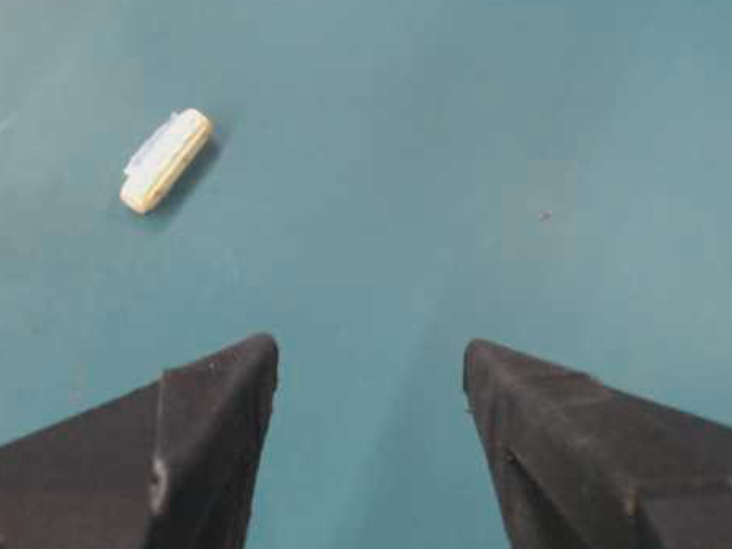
Depth comparison between the spot at pixel (661, 475) and the rod at (166, 161): which is farther?
The rod at (166, 161)
Which of these is closer to the viewer: the spot at pixel (680, 0) or the spot at pixel (288, 525)?
The spot at pixel (288, 525)
What's the depth of the spot at pixel (282, 48) in this frame?
22.8 centimetres
